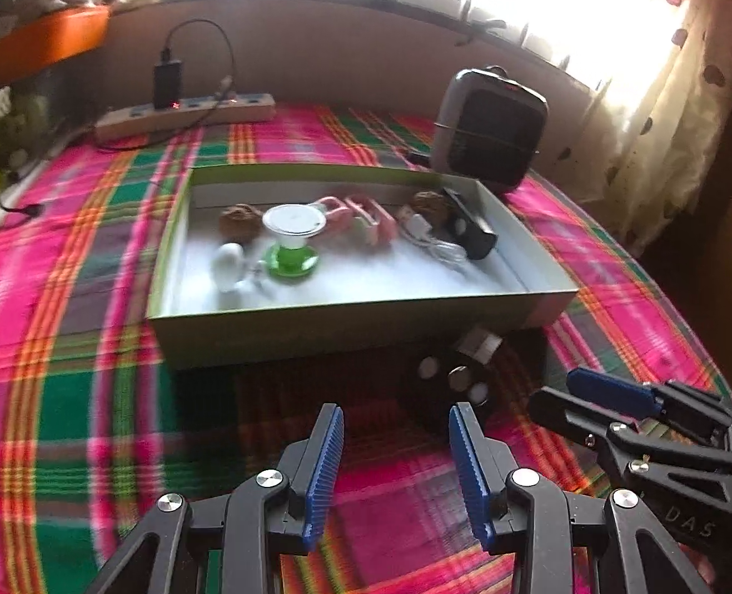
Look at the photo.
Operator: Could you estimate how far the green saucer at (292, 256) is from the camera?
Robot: 19.6 centimeters.
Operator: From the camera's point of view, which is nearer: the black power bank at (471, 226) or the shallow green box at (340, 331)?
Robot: The shallow green box.
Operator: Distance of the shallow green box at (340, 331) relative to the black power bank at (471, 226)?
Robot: 14.6 centimeters.
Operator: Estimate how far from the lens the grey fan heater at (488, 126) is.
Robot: 31.1 centimeters.
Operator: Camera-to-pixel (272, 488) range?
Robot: 7.1 centimeters.
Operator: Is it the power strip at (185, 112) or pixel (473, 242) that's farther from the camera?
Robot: The power strip at (185, 112).
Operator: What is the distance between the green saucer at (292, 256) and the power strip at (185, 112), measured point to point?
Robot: 33.1 centimeters.
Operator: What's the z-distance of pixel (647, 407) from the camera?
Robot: 12.7 centimeters.
